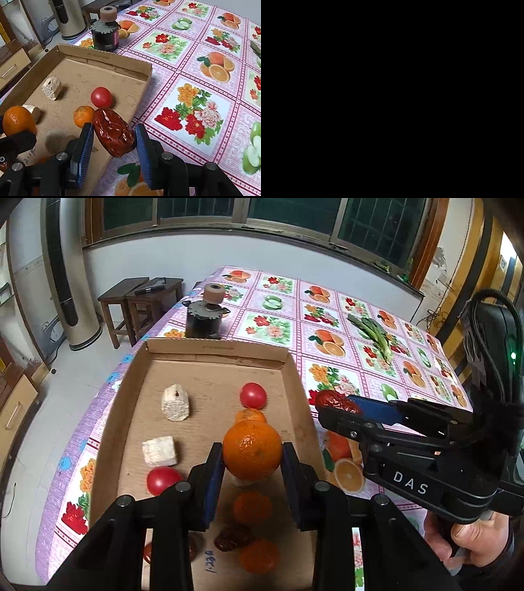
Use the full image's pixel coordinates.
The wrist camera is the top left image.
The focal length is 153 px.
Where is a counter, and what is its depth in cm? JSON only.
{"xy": [195, 76], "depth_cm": 24.3}
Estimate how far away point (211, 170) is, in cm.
6.0
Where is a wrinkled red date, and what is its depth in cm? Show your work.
Location: (112, 132)
Opposite edges: (99, 141), (125, 121)
Apparent size = √((125 − 99)² + (141 − 121)²) = 33 px
Physical size ≈ 2.5 cm
Distance from the camera = focal length × physical size / apparent size = 153 × 2.5 / 33 = 11.6 cm
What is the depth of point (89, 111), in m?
0.197
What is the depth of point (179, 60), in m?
0.274
